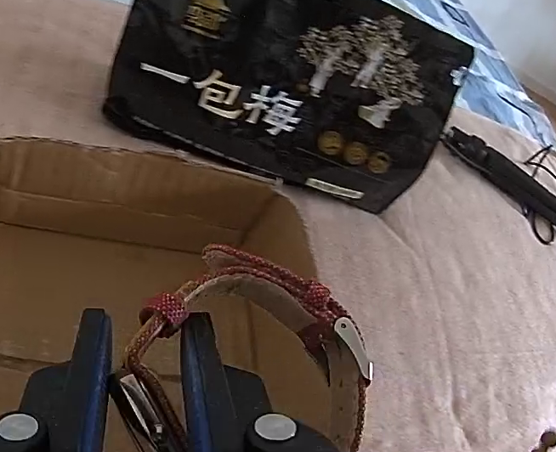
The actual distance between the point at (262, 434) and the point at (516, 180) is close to twenty-one inches.
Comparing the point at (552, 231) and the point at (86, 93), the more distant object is the point at (552, 231).
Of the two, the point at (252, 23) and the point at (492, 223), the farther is the point at (492, 223).
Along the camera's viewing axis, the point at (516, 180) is twenty-one inches out.
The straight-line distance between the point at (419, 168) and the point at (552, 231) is eleven inches.
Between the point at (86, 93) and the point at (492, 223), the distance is sixteen inches.
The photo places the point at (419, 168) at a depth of fifteen inches.
